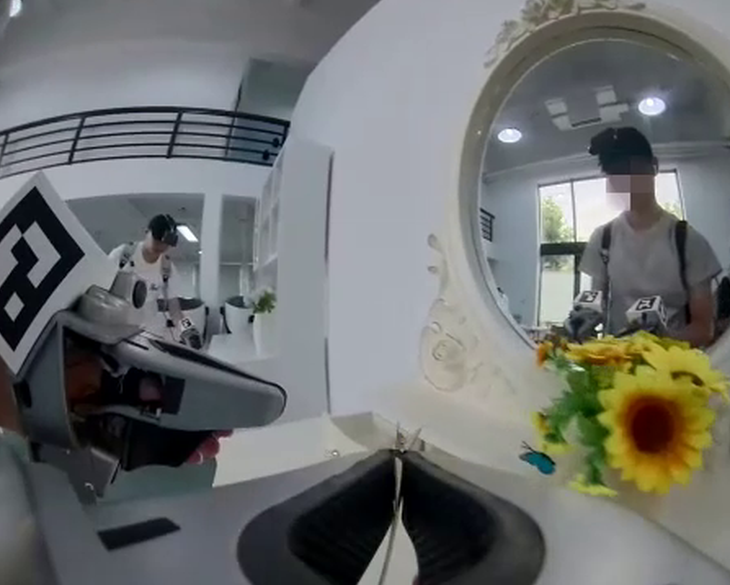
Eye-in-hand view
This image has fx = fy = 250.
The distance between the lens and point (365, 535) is 3 in.
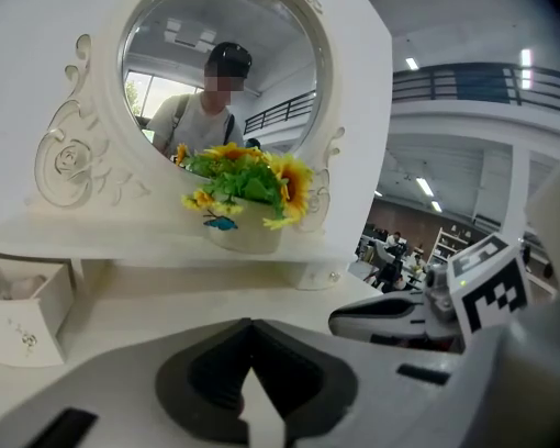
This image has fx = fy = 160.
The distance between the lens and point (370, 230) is 218 in.
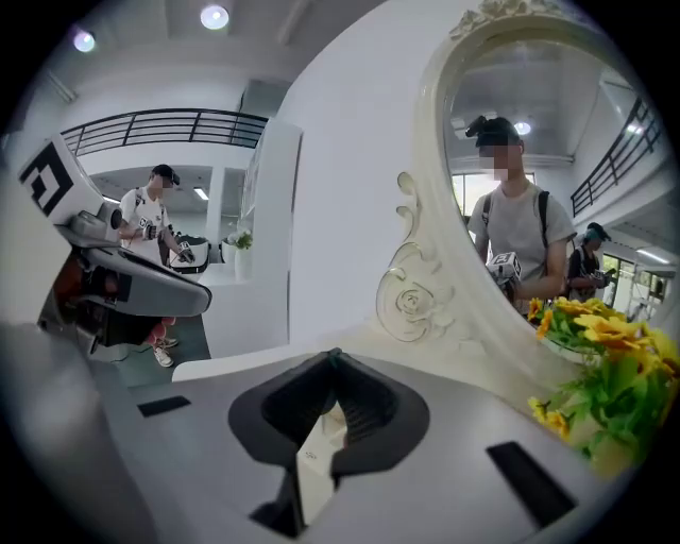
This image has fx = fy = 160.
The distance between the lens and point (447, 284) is 8 in.
